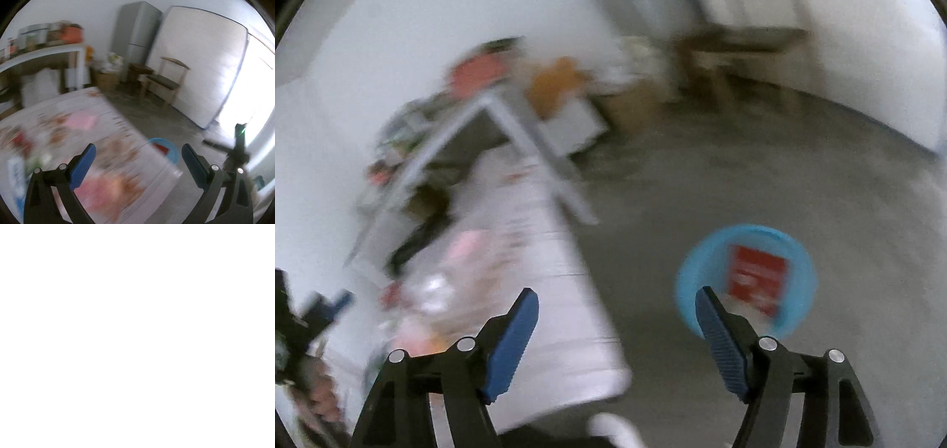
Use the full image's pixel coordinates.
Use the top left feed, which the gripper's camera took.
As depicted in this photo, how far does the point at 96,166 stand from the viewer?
0.790ft

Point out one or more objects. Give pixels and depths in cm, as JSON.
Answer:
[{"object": "blurred table", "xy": [107, 117], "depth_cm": 39.9}]

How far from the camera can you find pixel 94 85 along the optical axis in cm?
146.9

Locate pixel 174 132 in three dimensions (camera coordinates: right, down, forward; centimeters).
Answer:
(43.2, 18.8, 117.0)

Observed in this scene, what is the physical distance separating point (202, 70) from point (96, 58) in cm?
185.7

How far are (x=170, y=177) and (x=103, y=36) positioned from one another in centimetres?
221.5

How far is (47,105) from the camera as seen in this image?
35.3 cm

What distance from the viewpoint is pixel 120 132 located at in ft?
1.17

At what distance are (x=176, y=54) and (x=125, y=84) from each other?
3.299 feet

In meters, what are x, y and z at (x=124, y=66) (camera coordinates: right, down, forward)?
(-0.227, -0.843, 1.671)

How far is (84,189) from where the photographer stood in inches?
7.14

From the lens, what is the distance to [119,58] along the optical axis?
155.4 centimetres

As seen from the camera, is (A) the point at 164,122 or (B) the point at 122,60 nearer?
(A) the point at 164,122

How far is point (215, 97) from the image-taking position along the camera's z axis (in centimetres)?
113.2

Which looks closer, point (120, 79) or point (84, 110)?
point (84, 110)

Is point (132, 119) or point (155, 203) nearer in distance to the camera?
point (155, 203)

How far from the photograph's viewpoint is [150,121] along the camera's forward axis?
3.989 ft

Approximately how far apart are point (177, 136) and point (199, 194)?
2.279 ft
